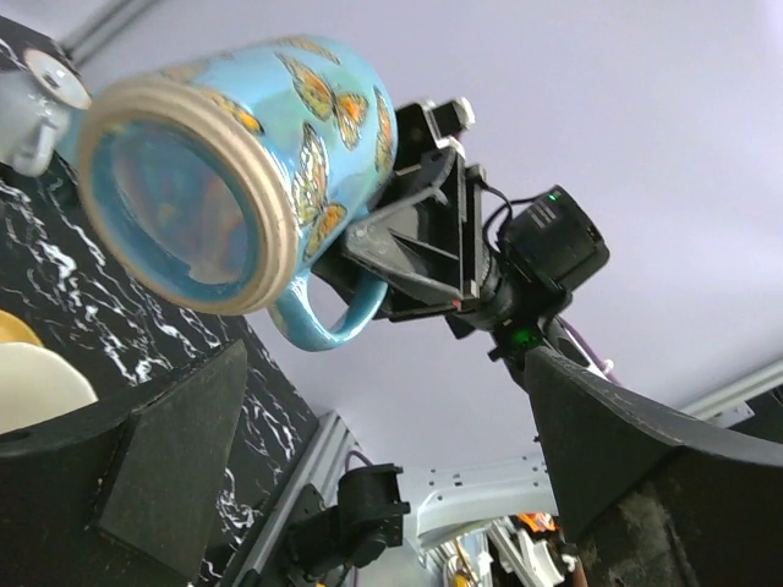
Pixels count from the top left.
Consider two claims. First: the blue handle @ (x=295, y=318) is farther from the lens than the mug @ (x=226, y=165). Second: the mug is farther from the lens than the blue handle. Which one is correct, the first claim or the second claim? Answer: the first claim
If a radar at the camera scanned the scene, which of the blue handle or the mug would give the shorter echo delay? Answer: the mug
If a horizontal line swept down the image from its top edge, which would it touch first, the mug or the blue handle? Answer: the mug
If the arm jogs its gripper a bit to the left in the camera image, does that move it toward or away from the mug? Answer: toward
